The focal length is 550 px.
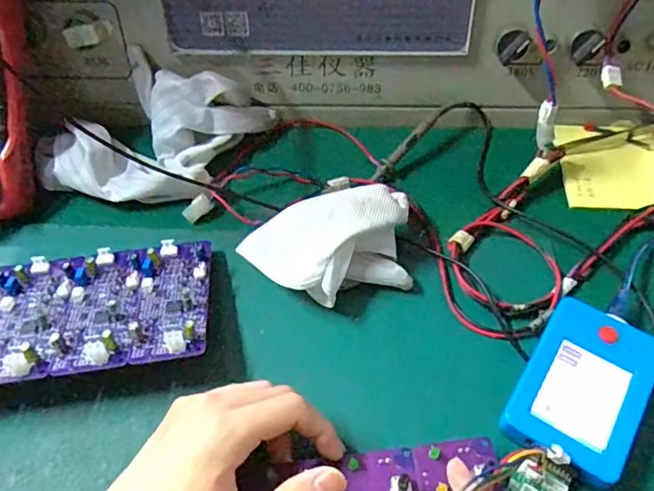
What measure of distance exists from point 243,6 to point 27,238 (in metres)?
0.262

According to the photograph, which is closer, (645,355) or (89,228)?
(645,355)

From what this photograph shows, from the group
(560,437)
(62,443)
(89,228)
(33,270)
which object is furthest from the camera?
(89,228)

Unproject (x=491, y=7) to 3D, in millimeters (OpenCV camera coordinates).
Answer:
(137, -197, 451)

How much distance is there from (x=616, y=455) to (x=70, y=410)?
0.340 meters

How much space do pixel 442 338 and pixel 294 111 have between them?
25.6 cm

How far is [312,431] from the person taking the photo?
0.296 metres

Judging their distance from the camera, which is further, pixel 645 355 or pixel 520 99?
pixel 520 99

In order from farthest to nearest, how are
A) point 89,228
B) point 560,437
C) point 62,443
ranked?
point 89,228, point 62,443, point 560,437

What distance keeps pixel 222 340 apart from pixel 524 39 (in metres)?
0.338

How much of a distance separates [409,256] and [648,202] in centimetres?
20.3

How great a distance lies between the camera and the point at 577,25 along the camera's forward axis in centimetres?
44.9

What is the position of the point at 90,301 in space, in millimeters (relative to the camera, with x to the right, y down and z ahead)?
(-164, 39, 383)

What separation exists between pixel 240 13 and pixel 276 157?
0.407 ft

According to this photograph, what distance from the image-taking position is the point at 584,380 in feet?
1.104

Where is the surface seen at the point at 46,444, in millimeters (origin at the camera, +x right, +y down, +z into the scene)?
(-178, 126, 350)

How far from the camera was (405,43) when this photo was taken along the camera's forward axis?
47.1 cm

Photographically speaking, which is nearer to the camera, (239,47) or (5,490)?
(5,490)

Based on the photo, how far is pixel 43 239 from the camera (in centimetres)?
45.2

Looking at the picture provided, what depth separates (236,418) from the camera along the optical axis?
0.910 feet

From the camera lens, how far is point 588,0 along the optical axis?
1.432ft

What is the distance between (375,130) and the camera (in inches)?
20.24

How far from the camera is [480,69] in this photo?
1.582 ft
